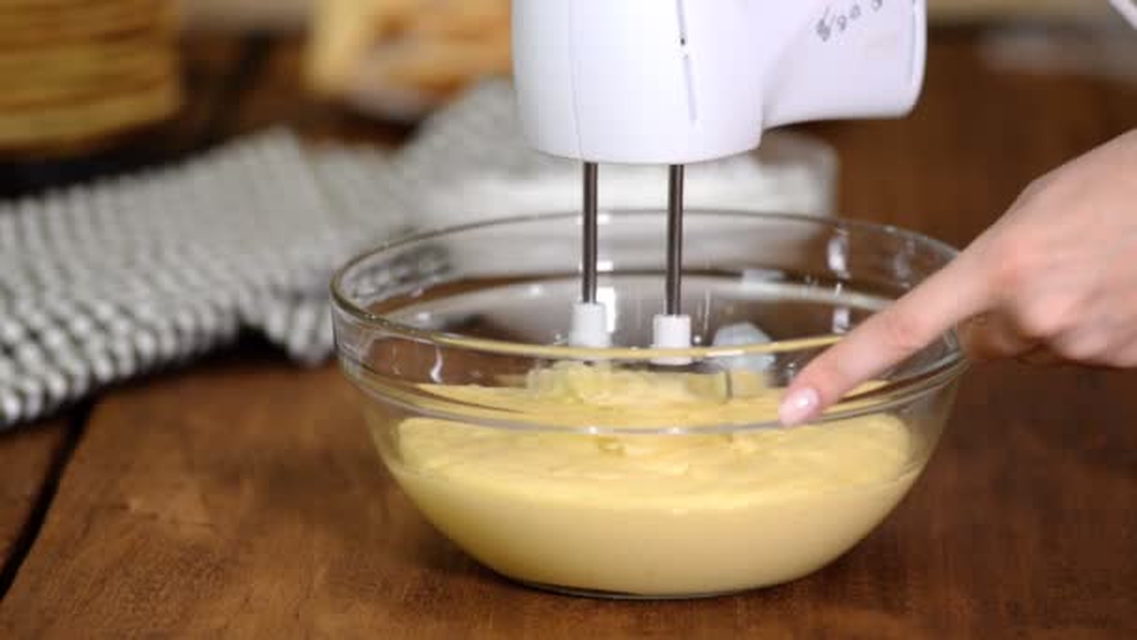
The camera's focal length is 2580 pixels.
- Need to know how long the clear glass mixing bowl at (x=631, y=414) is before moving on. No need to be exact.
- I'd guess 219 mm.
- length the bowl rim please
No need to be exact.
- 229 mm or so.
- Calculate the distance from the bowl rim at (x=644, y=352) to the clear glass mixing bowl at (x=631, y=414). No need to be exact.
- They're about 37 mm apart.
